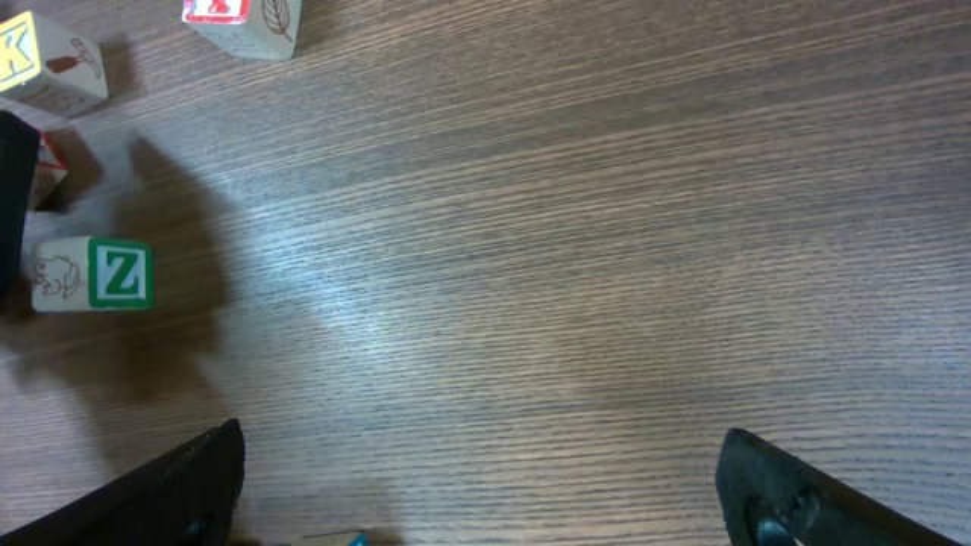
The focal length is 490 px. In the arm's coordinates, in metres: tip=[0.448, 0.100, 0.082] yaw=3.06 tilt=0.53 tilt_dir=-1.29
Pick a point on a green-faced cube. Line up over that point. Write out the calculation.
Green-faced cube: pixel (93, 270)
Going straight down, the gripper lands at: (531, 380)
Offset right in the image ≈ -0.177 m
Offset up in the image ≈ 0.040 m
Image right, in the arm's axes = (cos(yaw), sin(yaw)) = (cos(3.06), sin(3.06)) = (-0.997, 0.082)
Image up, in the arm's axes = (-sin(yaw), cos(yaw)) = (-0.082, -0.997)
Move = offset right × image right + offset up × image up = -0.177 × (-0.997, 0.082) + 0.040 × (-0.082, -0.997) = (0.173, -0.054) m
Goal = tip + move = (0.448, 0.100) + (0.173, -0.054) = (0.621, 0.046) m
Distance to move = √(0.173² + (-0.054)²) = 0.181 m
Lined up already (within 0.02 m)? 0.181 ≥ 0.02, so no
